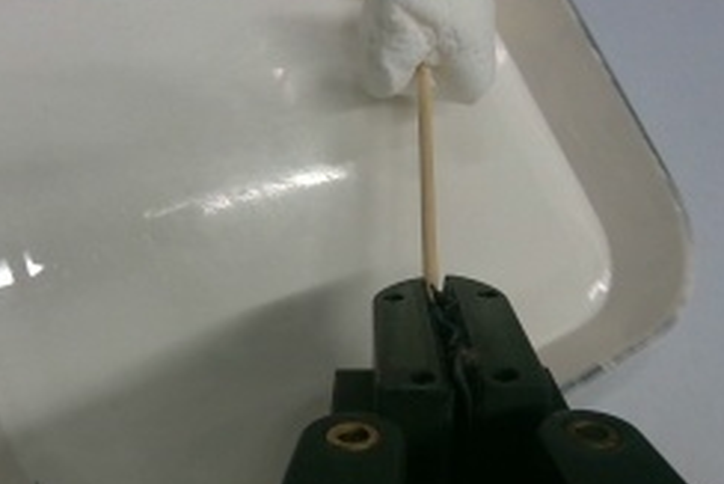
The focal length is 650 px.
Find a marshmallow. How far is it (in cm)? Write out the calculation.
Pixel: (428, 16)
Endpoints: (360, 29), (494, 29)
Apparent size = 494 - 360 = 134 px
True size ≈ 2.8 cm
Depth = focal length × true size / apparent size = 650 × 2.8 / 134 = 13.6 cm
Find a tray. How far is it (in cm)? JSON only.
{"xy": [114, 167], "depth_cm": 11.4}
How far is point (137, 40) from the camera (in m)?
0.123
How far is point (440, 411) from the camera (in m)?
0.079
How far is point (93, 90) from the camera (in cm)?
11.7
